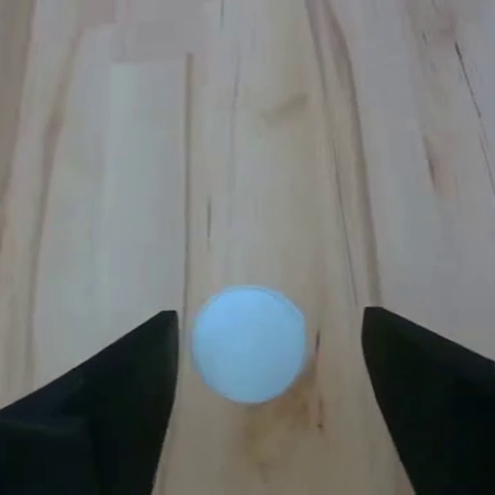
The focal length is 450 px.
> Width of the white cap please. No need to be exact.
The white cap: about 25 mm.
